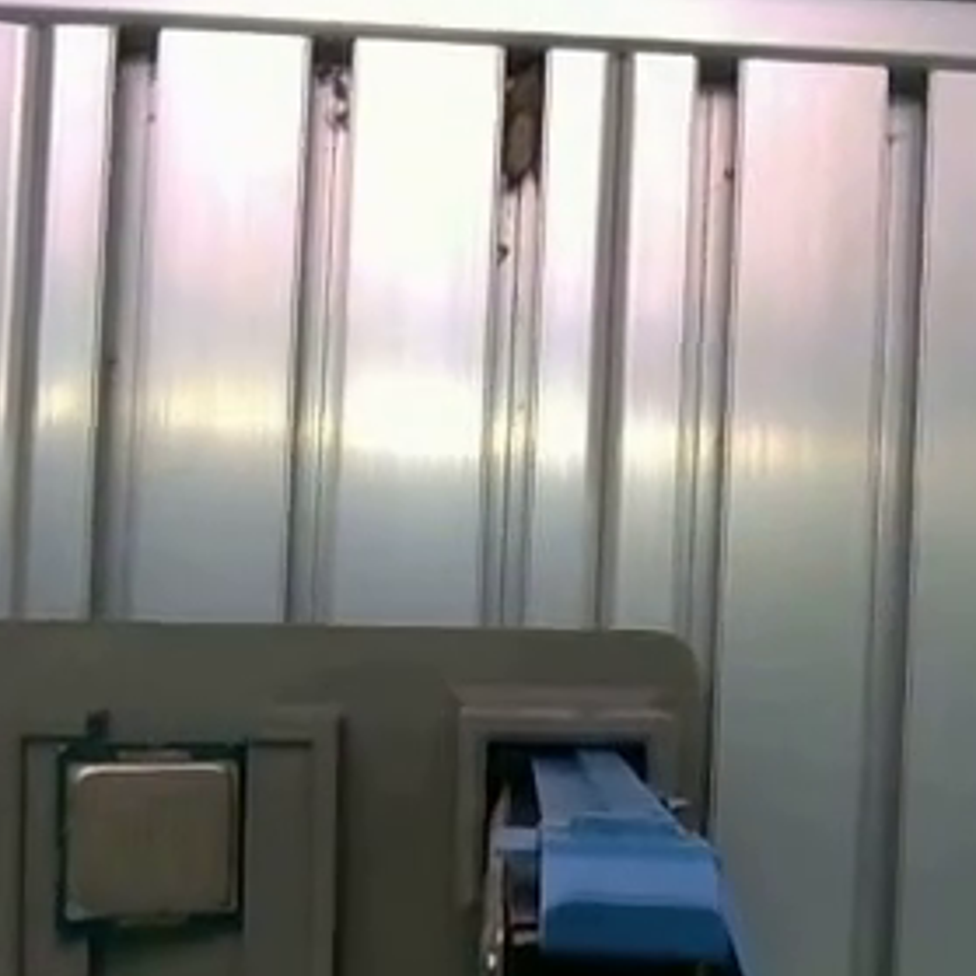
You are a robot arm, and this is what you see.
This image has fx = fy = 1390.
- the processor chip measured width: 3.3 centimeters.
